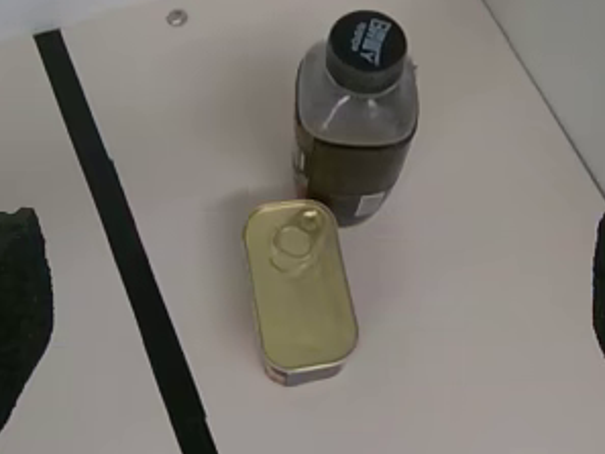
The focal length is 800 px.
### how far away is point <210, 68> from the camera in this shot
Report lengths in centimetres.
57.1 centimetres.

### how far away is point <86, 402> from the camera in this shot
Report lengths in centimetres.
47.8 centimetres.

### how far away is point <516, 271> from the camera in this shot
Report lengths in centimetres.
52.0 centimetres.

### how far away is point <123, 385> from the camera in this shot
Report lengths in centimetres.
48.2 centimetres.

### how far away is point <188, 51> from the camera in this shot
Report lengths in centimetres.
57.6 centimetres.

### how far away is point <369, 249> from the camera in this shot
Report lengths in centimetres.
52.2 centimetres.

